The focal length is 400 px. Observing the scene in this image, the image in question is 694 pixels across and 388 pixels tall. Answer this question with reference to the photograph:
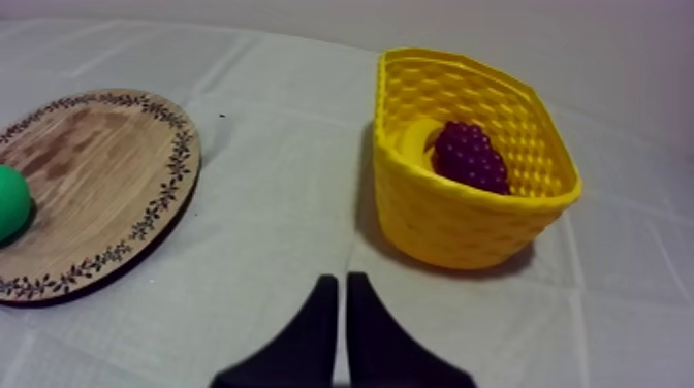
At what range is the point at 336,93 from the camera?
1.674 ft

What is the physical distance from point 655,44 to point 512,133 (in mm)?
421

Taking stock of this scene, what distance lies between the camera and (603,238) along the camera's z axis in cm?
40.6

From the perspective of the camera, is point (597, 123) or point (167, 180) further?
point (597, 123)

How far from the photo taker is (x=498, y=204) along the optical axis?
0.850 ft

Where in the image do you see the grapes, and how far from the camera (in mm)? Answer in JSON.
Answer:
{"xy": [470, 155], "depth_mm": 395}

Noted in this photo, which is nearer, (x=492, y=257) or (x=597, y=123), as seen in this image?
(x=492, y=257)

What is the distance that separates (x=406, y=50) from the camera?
400 mm

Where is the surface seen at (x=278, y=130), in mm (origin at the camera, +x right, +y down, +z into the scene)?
(-88, -72, 435)

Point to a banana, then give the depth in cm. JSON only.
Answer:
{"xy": [412, 139], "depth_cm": 42.1}

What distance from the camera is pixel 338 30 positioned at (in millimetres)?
610

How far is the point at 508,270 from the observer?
0.351 m

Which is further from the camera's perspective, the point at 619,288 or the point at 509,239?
the point at 619,288

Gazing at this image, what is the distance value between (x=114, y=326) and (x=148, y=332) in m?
0.029

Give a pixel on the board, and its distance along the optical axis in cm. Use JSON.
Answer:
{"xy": [115, 155], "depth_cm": 36.2}

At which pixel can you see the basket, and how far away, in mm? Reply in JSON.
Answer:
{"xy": [465, 222], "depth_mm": 277}

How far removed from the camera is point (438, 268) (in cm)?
33.9

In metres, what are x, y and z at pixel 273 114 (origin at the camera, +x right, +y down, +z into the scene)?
(-0.100, -0.096, 0.456)

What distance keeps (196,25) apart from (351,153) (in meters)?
0.405

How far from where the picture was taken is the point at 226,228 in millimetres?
331

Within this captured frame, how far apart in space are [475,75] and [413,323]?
0.280 metres
